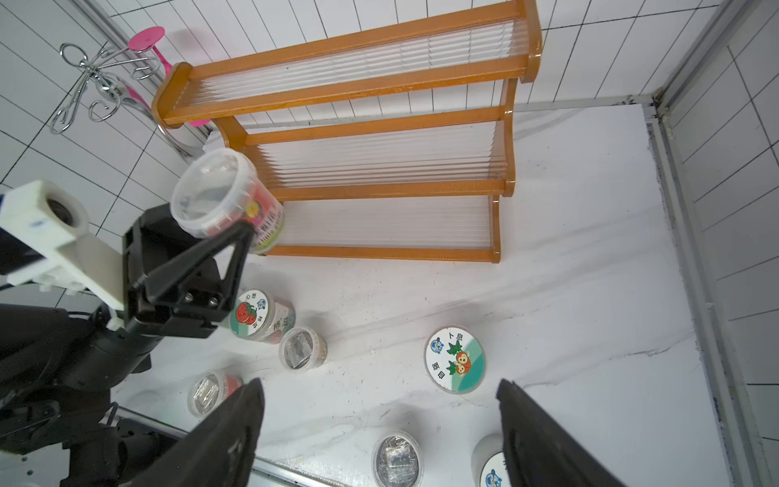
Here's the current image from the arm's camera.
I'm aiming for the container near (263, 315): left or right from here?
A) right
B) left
B
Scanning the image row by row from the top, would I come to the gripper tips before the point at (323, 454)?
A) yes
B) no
A
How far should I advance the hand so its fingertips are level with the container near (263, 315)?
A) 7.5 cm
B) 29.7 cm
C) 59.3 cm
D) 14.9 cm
B
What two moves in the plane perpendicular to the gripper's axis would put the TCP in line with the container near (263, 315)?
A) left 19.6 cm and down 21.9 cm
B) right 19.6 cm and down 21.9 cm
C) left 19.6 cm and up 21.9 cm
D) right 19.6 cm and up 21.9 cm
A
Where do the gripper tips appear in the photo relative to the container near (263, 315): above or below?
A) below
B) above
A
